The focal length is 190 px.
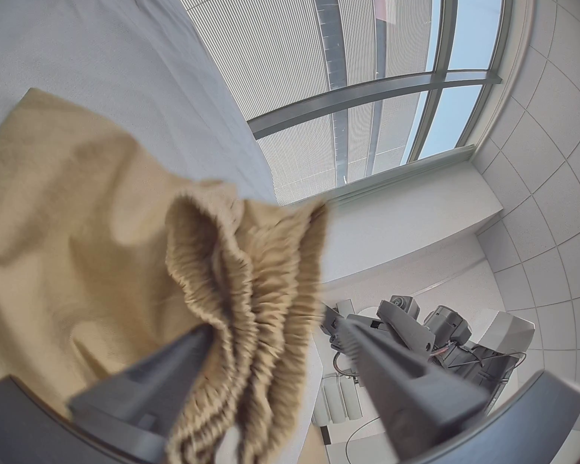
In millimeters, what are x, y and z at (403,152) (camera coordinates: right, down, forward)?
(1284, -867, 1894)

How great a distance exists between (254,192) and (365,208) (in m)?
1.616

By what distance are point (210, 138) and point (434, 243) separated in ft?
7.364

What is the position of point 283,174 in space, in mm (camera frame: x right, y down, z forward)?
(-59, -521, 1694)

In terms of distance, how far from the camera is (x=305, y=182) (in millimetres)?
1872

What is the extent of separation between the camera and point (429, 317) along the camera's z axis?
0.738ft

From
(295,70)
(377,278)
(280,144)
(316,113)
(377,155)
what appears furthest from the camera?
(377,278)

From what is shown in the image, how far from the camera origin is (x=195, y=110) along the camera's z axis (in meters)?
0.336

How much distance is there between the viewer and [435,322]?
20.8 centimetres

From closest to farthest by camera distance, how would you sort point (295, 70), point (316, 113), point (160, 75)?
1. point (160, 75)
2. point (295, 70)
3. point (316, 113)

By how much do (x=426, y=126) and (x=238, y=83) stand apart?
1810 mm

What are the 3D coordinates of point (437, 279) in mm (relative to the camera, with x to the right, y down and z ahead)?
(1976, 641, 2219)

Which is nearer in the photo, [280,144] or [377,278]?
[280,144]

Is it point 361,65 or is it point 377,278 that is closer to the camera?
point 361,65

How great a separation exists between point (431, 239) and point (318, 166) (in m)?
1.388

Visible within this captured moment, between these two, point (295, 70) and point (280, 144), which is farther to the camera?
point (280, 144)

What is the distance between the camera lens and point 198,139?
1.060 ft

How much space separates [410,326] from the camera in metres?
0.121

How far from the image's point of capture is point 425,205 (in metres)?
1.857

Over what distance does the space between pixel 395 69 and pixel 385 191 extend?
120.6cm

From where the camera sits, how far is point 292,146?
145.3cm

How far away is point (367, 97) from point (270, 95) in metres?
0.670

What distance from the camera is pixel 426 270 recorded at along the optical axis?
7.481 ft
